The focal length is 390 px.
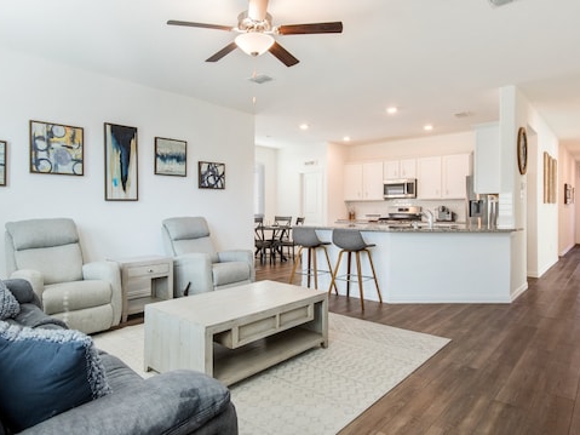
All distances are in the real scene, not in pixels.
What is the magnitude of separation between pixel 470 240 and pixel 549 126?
3.80 metres

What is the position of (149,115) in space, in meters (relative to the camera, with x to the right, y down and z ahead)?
(-1.71, -1.23, 4.55)

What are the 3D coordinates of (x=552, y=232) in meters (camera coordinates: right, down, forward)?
(5.02, 0.28, 7.91)

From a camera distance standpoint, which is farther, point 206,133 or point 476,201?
point 476,201

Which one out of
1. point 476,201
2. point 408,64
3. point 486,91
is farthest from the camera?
point 476,201

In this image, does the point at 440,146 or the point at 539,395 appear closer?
the point at 539,395

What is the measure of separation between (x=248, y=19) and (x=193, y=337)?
2.11m

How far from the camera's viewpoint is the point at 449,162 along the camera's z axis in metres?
7.64

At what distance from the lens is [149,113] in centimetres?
455

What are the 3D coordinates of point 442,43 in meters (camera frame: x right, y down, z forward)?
(1.33, -1.54, 3.54)

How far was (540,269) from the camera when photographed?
21.9 ft

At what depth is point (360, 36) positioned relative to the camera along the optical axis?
11.0 feet

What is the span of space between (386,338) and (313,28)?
97.4 inches

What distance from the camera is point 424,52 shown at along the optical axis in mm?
3746

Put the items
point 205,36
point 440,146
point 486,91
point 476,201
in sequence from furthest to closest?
point 440,146 > point 476,201 > point 486,91 > point 205,36

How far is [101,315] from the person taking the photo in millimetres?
3187

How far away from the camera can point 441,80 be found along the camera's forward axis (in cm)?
457

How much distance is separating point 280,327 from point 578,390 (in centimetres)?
183

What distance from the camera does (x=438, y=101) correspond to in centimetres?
545

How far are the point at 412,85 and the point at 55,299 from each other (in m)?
4.37

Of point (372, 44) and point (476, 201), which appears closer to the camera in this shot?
point (372, 44)

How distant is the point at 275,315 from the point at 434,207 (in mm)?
6434

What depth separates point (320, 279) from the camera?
5.16m
